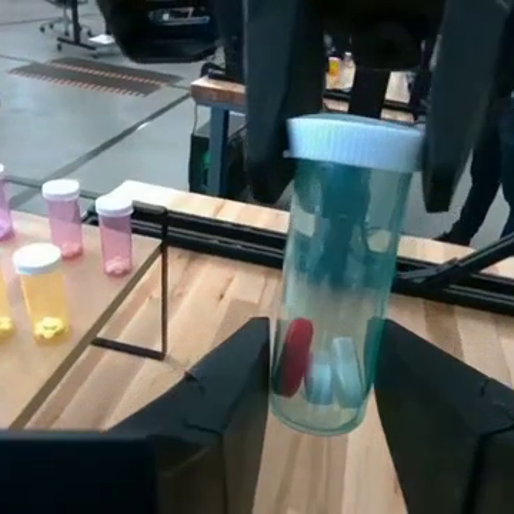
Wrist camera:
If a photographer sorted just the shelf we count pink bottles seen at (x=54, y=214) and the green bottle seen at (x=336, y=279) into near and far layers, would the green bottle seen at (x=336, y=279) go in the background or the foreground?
the foreground
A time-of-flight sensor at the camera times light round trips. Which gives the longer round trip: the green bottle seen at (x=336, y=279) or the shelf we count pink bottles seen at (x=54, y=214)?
the shelf we count pink bottles
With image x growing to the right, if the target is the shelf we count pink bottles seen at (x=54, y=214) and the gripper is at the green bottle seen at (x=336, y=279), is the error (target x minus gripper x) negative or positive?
negative
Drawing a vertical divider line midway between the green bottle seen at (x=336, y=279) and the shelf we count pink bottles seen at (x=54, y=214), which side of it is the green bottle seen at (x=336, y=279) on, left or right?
right
